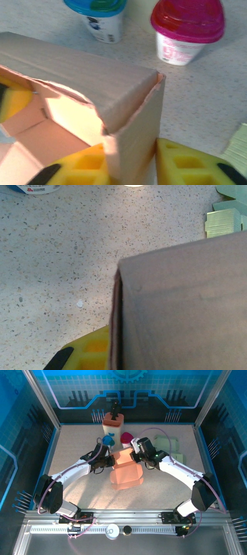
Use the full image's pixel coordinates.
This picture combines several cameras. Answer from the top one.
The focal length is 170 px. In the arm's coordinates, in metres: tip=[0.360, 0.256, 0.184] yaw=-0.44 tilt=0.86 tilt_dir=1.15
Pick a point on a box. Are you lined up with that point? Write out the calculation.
Box: pixel (105, 80)
Going straight down, the gripper lands at: (137, 146)
Offset right in the image: about -0.012 m
Offset up in the image: about 0.023 m
Image right, in the arm's axes = (cos(yaw), sin(yaw)) = (cos(-0.44), sin(-0.44)) = (0.905, -0.426)
Image up, in the arm's axes = (-sin(yaw), cos(yaw)) = (0.426, 0.905)
Move = offset right * image right + offset up * image up = -0.012 * (0.905, -0.426) + 0.023 * (0.426, 0.905) = (-0.001, 0.026) m
Goal = tip + move = (0.360, 0.256) + (-0.001, 0.026) = (0.359, 0.282) m
Length of the move = sqrt((-0.001)^2 + 0.026^2) = 0.026 m
Lined up (within 0.02 m)? 0.026 >= 0.02, so no
